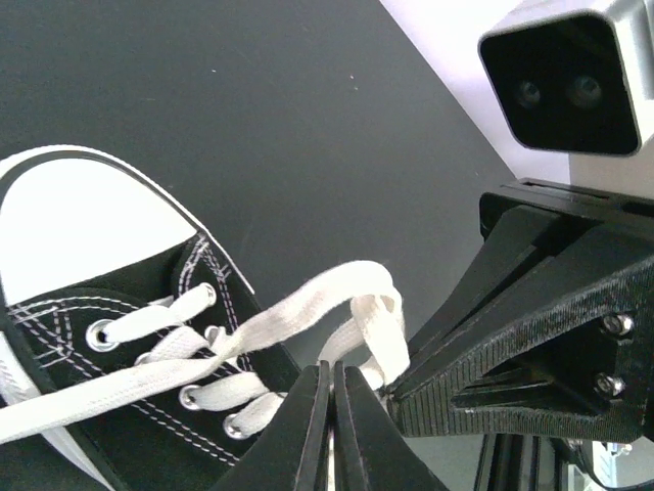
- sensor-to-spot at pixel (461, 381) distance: 10 cm.
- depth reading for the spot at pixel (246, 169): 24 cm.
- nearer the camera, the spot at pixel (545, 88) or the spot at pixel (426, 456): The spot at pixel (545, 88).
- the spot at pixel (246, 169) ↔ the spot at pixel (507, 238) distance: 16 cm.
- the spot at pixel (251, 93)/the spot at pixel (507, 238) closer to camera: The spot at pixel (507, 238).
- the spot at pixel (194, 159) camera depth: 22 cm.
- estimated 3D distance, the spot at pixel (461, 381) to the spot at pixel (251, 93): 24 cm.
